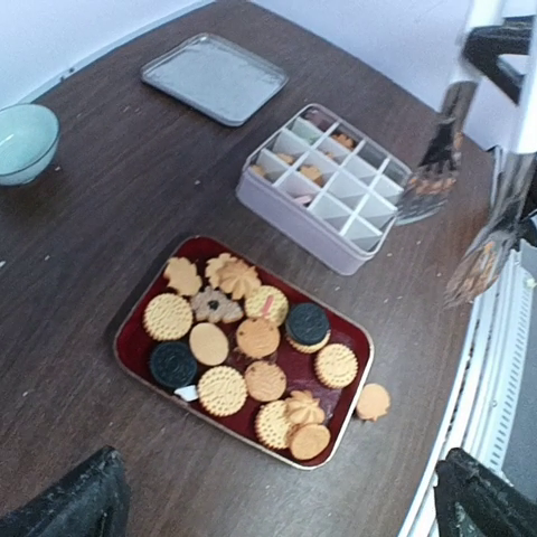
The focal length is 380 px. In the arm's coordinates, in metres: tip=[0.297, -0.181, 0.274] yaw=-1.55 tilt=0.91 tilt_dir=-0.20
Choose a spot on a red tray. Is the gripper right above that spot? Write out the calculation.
Red tray: at (132, 341)
Going straight down, the gripper lands at: (204, 456)
Offset right in the image ≈ -0.077 m
Offset up in the image ≈ 0.103 m
Image right, in the arm's axes = (cos(yaw), sin(yaw)) = (cos(-1.55), sin(-1.55)) = (0.021, -1.000)
Image up, in the arm's axes = (-sin(yaw), cos(yaw)) = (1.000, 0.021)
Move = offset right × image right + offset up × image up = -0.077 × (0.021, -1.000) + 0.103 × (1.000, 0.021) = (0.101, 0.079) m
Target = tip + move = (0.297, -0.181) + (0.101, 0.079) = (0.398, -0.102) m
Length of the move = √(0.101² + 0.079²) = 0.128 m
Lined up (within 0.02 m)? 0.128 ≥ 0.02, so no
